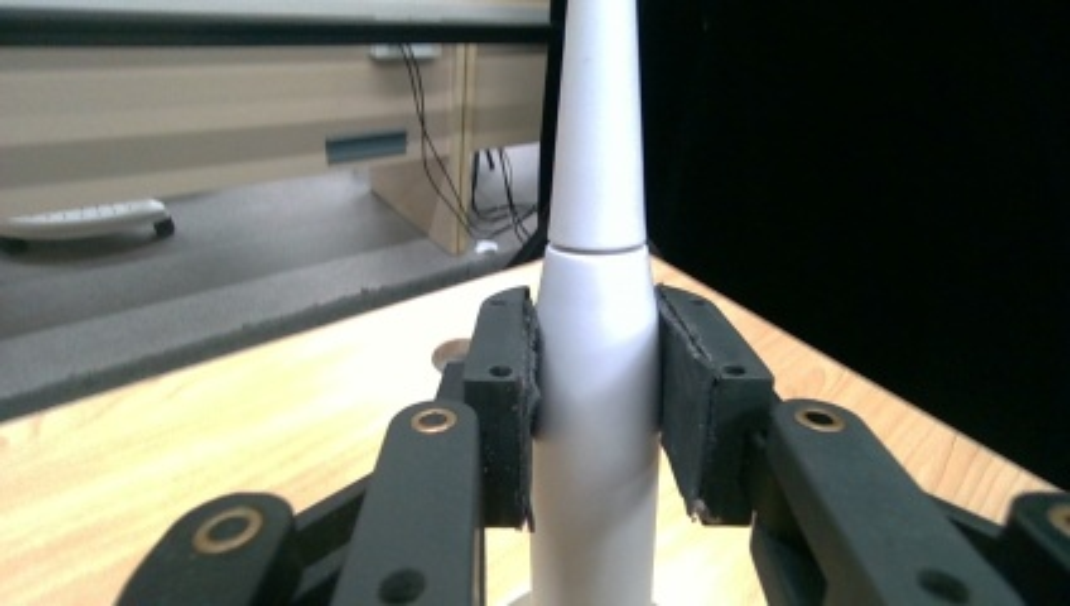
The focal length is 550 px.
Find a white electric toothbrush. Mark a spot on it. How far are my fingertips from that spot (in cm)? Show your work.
Where the fingertips would meet: at (582, 339), depth: about 11.4 cm
White electric toothbrush: at (596, 435), depth: about 8.9 cm
Forward = object depth - fingertip depth = 8.9 - 11.4 = -2.5 cm
Right of the fingertips: about 0.0 cm
Down from the fingertips: about 1.4 cm
Distance = sqrt(forward^2 + right^2 + down^2) = sqrt((-2.5)^2 + 0.0^2 + 1.4^2) = 2.9 cm
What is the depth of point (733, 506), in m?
0.078
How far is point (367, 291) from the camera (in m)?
1.459
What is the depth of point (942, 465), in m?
0.355
